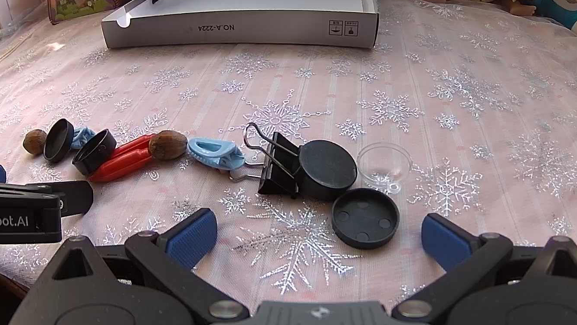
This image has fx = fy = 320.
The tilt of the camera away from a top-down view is 44°.
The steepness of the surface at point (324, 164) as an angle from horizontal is 20°.
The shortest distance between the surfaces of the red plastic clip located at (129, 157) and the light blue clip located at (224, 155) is 24 millimeters.
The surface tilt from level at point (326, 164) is 21°.
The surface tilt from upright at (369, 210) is 88°.
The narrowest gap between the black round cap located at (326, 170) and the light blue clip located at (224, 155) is 32 millimeters.
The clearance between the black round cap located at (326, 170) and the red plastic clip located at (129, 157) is 90 millimeters.
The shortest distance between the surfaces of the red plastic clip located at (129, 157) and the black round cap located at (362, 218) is 111 millimeters.
